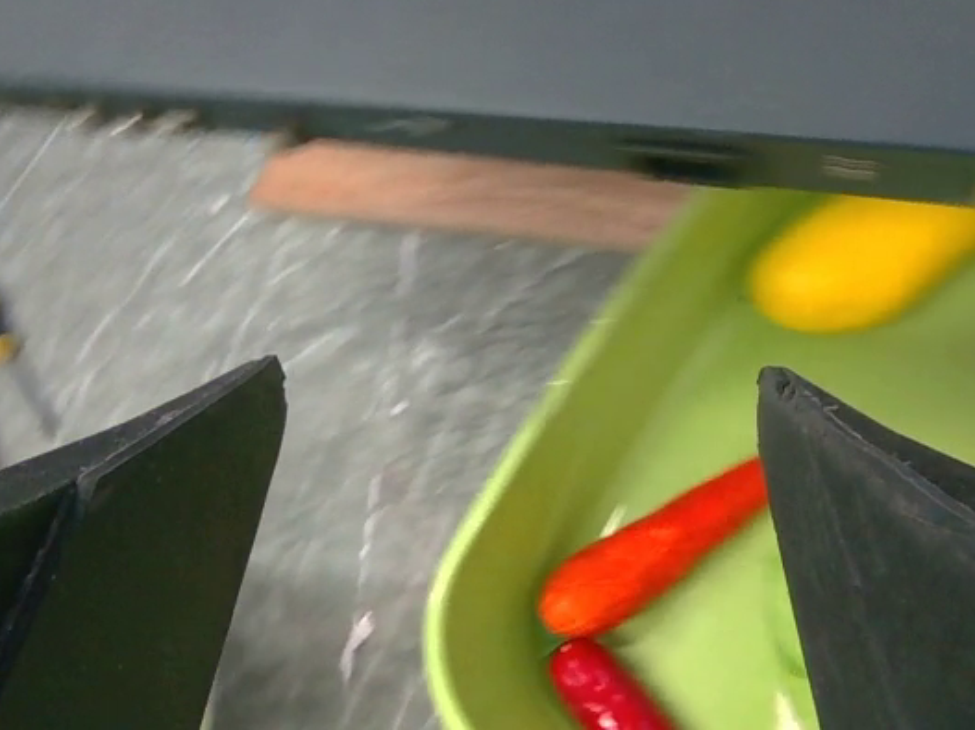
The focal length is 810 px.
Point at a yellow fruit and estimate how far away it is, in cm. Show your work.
Pixel: (861, 257)
Edges: (753, 264), (959, 264)
Size in the image = 959 − 753 = 206 px
True size ≈ 9.5 cm
Depth = focal length × true size ÷ size in the image = 810 × 9.5 ÷ 206 = 37.4 cm
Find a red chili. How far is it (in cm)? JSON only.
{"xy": [587, 666], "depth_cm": 35.8}
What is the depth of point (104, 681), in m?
0.091
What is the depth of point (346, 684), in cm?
42.2
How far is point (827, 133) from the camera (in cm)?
17.0
